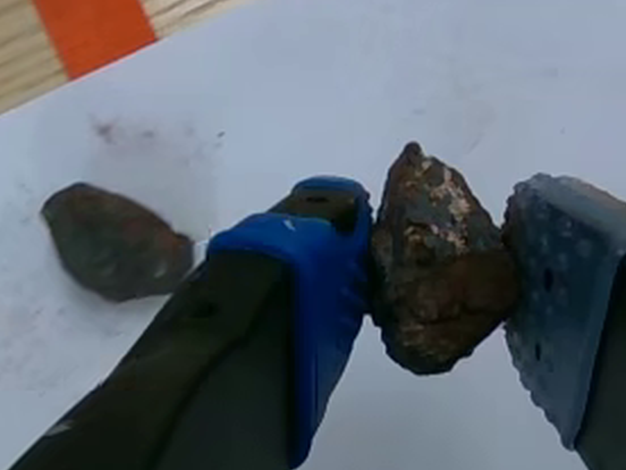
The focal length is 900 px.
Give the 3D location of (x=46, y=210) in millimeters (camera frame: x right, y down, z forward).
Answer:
(-50, -5, 171)

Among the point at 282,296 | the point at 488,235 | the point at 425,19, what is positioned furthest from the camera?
the point at 425,19

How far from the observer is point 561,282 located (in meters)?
0.120

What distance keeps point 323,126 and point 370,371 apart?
0.052m

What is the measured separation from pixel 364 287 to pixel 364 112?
6.1cm

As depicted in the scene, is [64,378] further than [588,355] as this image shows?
Yes

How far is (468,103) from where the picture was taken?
7.51 inches

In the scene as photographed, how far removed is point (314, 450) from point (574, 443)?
0.236 feet

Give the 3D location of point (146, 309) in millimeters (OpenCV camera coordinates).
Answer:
(-34, 15, 184)

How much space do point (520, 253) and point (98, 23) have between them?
0.341 feet

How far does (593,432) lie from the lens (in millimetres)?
118

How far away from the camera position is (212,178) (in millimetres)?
186

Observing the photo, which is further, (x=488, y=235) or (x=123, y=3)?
(x=123, y=3)

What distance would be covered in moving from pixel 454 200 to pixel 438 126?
0.059 metres

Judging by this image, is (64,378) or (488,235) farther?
(64,378)

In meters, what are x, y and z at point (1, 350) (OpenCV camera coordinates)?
(-0.062, 0.023, 0.182)

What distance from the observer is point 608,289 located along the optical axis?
0.352ft

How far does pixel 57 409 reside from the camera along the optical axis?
182 millimetres

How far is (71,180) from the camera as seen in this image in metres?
0.185

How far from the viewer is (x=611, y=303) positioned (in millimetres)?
108

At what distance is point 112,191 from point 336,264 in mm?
76

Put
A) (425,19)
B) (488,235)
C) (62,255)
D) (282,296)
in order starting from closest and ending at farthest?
(282,296) → (488,235) → (62,255) → (425,19)

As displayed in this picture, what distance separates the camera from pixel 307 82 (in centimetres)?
18.9
